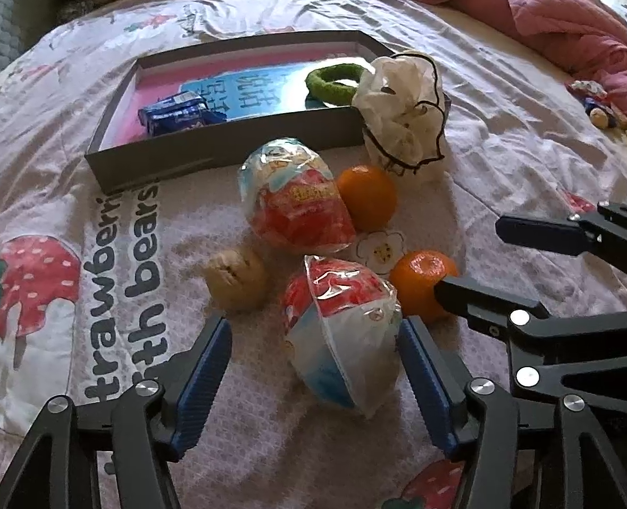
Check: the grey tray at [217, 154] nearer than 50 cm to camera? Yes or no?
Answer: Yes
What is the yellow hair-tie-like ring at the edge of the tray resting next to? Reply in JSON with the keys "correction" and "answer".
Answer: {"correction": "The ring is green, not yellow.", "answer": "It is next to a sheer, cream-coloured ruffled item with dark edging."}
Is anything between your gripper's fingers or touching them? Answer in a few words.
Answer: A plastic-wrapped package, apparently touching one finger.
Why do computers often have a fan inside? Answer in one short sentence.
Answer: A fan moves air over hot parts to keep them from overheating.
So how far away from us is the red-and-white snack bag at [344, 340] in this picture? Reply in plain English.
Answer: Roughly 11.5 cm.
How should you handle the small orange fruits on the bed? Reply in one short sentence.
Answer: Grip them gently, because squeezing too hard could split the skin and leak juice.
